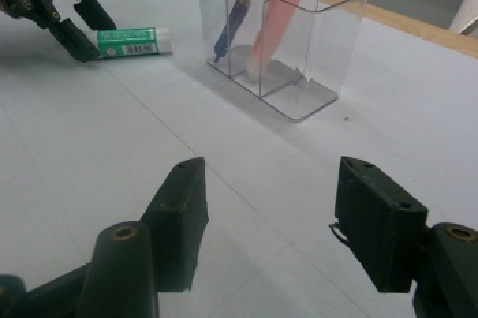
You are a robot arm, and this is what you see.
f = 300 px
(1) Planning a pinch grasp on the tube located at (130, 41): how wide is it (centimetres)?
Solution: 2.6 centimetres
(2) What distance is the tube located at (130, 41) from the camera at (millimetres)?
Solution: 291 millimetres
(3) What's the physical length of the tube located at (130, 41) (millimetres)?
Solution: 72 millimetres
